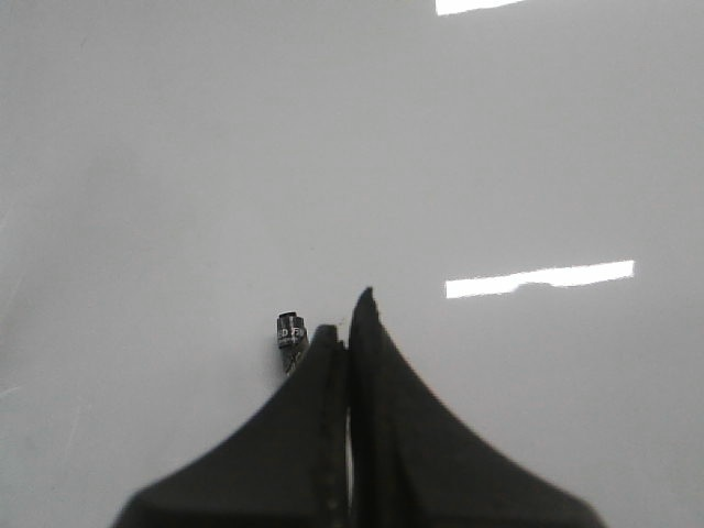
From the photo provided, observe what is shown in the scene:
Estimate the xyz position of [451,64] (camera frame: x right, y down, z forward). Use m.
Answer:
(0.078, -0.139, 0.428)

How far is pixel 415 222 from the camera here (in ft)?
1.346

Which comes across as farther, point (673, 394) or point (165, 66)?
point (165, 66)

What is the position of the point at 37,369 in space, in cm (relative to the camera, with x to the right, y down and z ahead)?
(-24.4, 10.0, 42.2)

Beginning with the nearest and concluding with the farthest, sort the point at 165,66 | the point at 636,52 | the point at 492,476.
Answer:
the point at 492,476, the point at 636,52, the point at 165,66

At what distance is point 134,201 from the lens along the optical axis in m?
0.435

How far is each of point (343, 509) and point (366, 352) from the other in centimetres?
3.9

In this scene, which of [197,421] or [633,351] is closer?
[633,351]

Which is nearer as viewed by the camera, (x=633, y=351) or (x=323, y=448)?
(x=323, y=448)

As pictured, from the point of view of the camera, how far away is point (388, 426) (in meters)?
0.080

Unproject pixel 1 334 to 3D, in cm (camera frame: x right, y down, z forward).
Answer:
(-27.7, 7.5, 42.9)

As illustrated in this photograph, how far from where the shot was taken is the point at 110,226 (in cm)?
43.3

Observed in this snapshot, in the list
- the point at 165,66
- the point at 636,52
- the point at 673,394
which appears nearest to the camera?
the point at 673,394

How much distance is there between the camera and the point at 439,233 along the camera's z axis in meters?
0.407

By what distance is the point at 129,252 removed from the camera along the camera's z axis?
1.407 feet

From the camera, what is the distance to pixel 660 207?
0.391m

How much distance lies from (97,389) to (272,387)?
0.135 metres

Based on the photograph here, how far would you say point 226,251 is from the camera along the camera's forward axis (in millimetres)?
422

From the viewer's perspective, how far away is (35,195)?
17.46 inches

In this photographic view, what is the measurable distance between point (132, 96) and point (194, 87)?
5.2cm

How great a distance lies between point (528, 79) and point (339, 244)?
0.635 feet

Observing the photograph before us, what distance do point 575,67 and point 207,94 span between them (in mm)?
291

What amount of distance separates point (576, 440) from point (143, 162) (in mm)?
387
